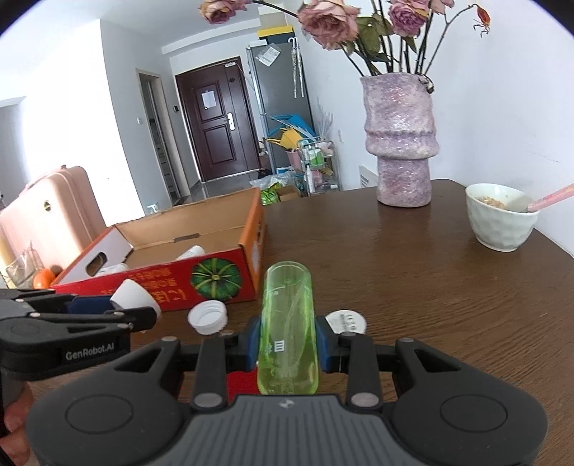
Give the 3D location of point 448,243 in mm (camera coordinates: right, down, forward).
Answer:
(224, -22, 324)

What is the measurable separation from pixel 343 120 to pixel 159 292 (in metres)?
1.568

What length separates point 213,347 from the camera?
0.274 ft

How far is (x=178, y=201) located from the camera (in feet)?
11.735

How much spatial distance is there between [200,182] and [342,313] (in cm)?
476.5

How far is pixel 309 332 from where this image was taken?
124 mm

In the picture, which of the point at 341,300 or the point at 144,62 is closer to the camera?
the point at 341,300

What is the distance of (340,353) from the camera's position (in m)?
0.093

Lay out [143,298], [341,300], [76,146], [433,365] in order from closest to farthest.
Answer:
[433,365] < [143,298] < [341,300] < [76,146]

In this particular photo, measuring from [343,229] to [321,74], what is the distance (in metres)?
1.859

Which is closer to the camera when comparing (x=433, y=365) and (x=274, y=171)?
(x=433, y=365)

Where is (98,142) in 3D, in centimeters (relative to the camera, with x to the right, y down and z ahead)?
(-198.4, -122.2, 207.1)

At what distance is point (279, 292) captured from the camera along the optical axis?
0.465 ft

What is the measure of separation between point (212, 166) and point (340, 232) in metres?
4.551

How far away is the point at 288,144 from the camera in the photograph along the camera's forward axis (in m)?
2.386

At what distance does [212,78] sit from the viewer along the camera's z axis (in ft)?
11.863

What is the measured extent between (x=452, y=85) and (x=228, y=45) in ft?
14.675

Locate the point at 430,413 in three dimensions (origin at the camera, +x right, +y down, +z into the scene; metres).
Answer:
(0.032, 0.035, 0.047)

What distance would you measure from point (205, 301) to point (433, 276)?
0.849 ft

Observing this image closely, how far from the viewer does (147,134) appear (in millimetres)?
2753

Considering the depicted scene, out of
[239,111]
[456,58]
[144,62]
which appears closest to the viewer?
[456,58]

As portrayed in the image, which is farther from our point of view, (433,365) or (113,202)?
(113,202)

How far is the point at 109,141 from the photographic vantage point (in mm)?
2097
